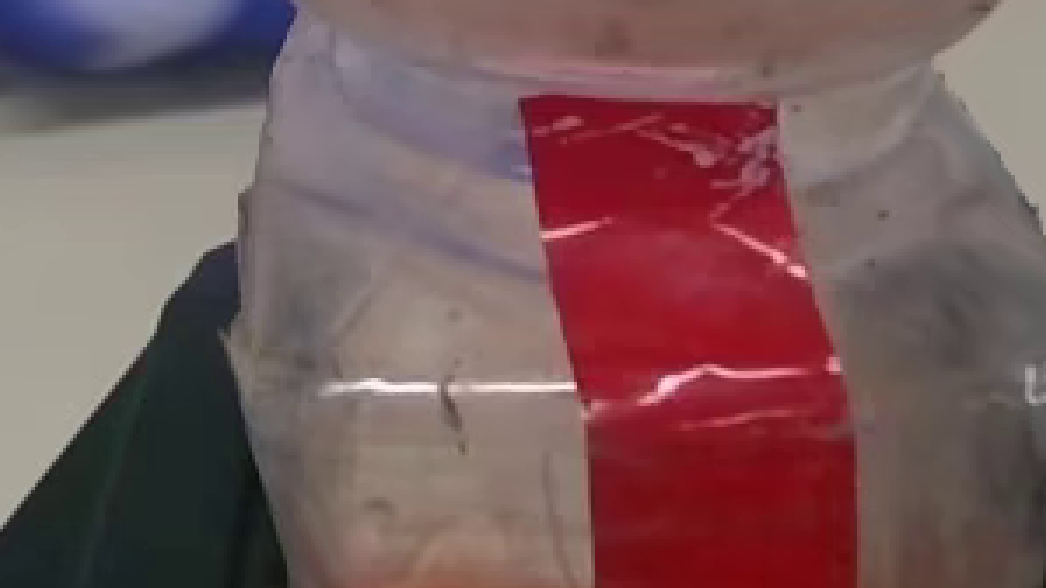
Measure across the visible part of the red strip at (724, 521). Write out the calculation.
Physical size ≈ 1.1 cm
Endpoints: (595, 535), (856, 508)
Apparent size = √((856 - 595)² + (535 - 508)²) = 262 px
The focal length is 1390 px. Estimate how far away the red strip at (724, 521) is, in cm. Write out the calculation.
Depth = focal length × physical size / apparent size = 1390 × 1.1 / 262 = 5.8 cm
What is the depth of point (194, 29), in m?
0.408
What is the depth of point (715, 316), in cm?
6.0
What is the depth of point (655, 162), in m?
0.063
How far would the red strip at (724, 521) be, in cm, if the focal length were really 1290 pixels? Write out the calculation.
Depth = focal length × physical size / apparent size = 1290 × 1.1 / 262 = 5.4 cm
